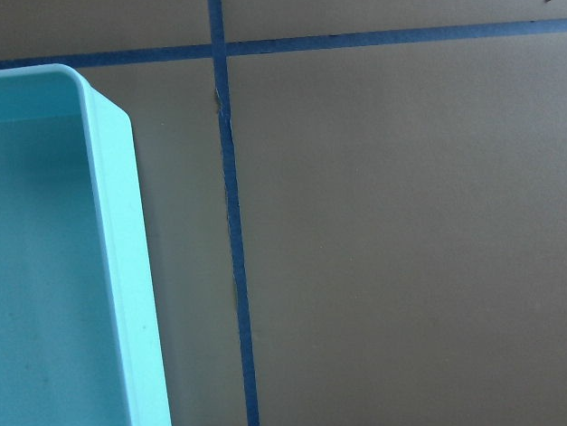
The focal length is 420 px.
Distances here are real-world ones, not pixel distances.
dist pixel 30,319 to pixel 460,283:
35.3 centimeters.
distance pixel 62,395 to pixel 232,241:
18.9 centimeters.
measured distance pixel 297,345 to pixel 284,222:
10.5 centimeters.
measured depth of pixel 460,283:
35.2 centimeters.
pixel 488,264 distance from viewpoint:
35.1 centimeters.
